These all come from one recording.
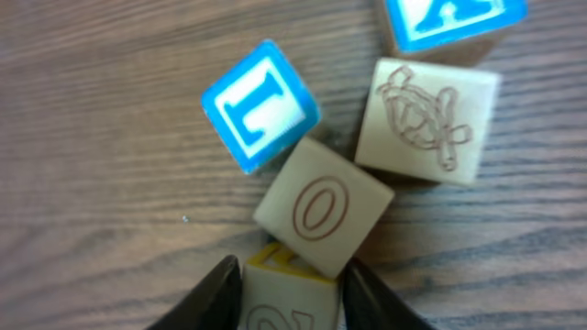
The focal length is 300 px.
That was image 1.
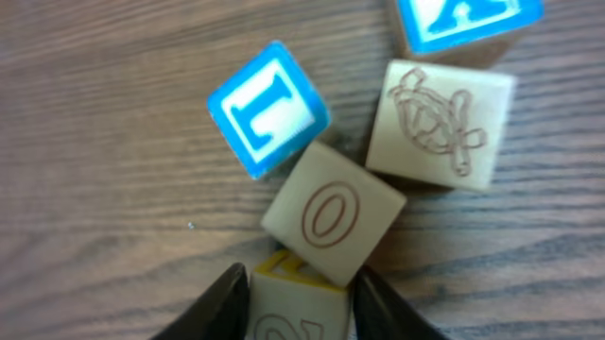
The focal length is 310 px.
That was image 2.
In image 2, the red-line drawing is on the right.
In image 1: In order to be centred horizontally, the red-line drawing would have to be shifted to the left.
